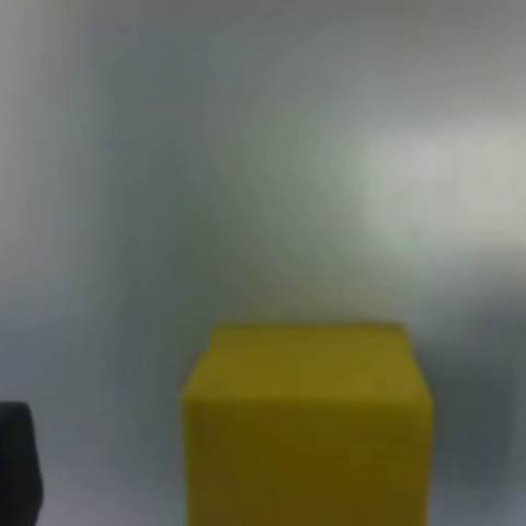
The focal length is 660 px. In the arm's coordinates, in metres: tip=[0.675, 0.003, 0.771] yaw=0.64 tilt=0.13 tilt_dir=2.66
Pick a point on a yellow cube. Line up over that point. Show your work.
Yellow cube: at (308, 421)
Going straight down, the gripper lands at: (304, 429)
Gap right in the image ≈ 0.001 m
Gap up in the image ≈ 0.005 m
Image right, in the arm's axes = (cos(yaw), sin(yaw)) = (cos(0.64), sin(0.64)) = (0.802, 0.597)
Image up, in the arm's axes = (-sin(yaw), cos(yaw)) = (-0.597, 0.802)
Move = gap right × image right + gap up × image up = 0.001 × (0.802, 0.597) + 0.005 × (-0.597, 0.802) = (-0.002, 0.005) m
New position = tip + move = (0.675, 0.003) + (-0.002, 0.005) = (0.673, 0.008) m
Distance to move = √((-0.002)² + 0.005²) = 0.005 m
Lined up before the move (within 0.02 m)? 0.005 < 0.02, so yes
